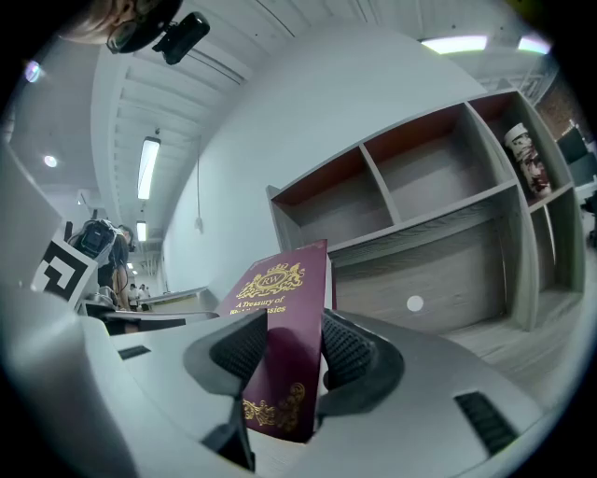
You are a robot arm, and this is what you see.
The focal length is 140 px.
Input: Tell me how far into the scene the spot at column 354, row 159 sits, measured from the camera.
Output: Around 319 millimetres.
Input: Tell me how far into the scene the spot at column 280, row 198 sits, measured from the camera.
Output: Around 438 millimetres.
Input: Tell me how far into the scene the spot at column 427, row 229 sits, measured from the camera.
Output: Around 280 millimetres.
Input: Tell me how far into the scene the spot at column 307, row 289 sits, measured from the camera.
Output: Around 132 millimetres.
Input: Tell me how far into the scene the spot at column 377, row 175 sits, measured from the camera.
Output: Around 257 millimetres.
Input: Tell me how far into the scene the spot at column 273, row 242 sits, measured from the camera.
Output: Around 608 millimetres.
